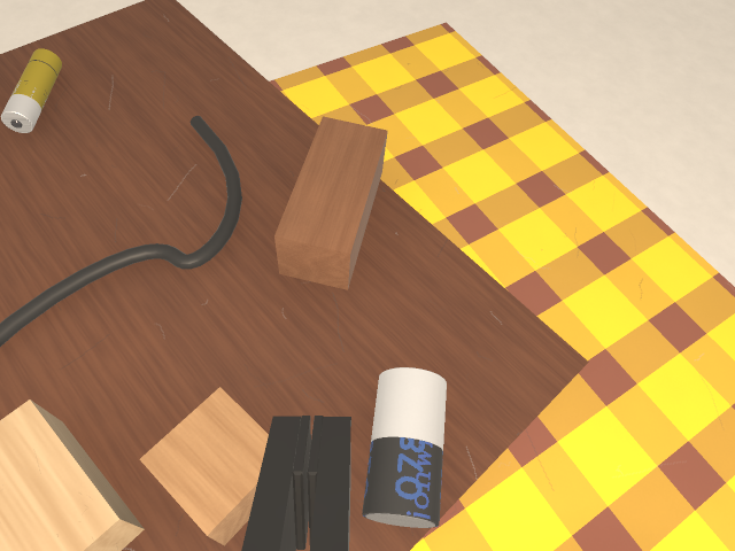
my fingertips and the battery located at [31, 91], less than 20 inches apart?
Answer:
yes
Relative to the gripper, how far over to the left or right is the cube located at [211, 465]? Tell me briefly.
Answer:
Something like 1.4 inches left.
How big is the gap between the gripper tips and the block located at [331, 203]? Tell me briefly.
Answer:
Looks like 4.9 inches.
How much should the claw move across and up or down to aim at the block located at [55, 490]? Reply in plain English.
Answer:
3.3 inches left and 1.5 inches down to line up with the block located at [55, 490].
Which way is the spot at pixel [399, 69] from the hand, and how far along each of the hand's axes? Reply in plain English.
Answer:
1.4 inches right, 2.9 inches up and 9.7 inches forward in the gripper frame.
